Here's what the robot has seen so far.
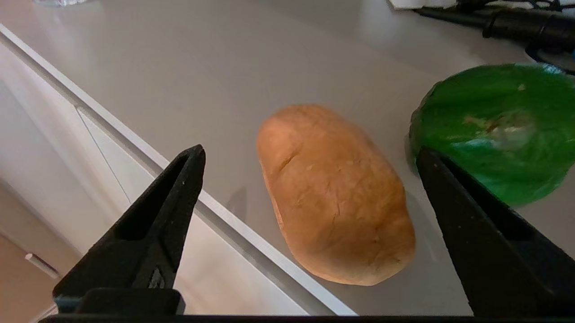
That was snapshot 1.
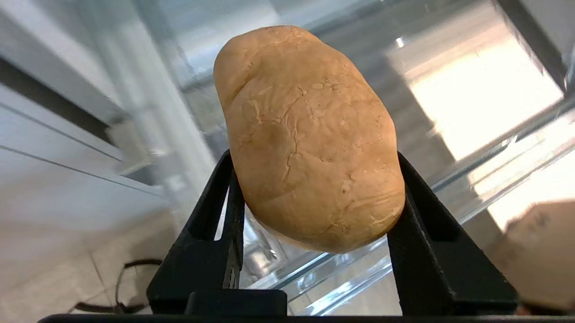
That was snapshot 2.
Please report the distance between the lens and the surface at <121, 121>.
About 369 mm.
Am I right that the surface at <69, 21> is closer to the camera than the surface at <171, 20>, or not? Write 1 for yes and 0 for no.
1
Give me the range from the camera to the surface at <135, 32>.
About 316 mm.
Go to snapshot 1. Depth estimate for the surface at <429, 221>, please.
About 167 mm.
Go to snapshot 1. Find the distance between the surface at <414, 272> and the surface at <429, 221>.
About 35 mm.
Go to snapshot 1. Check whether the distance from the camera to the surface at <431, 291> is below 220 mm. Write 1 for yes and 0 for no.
1
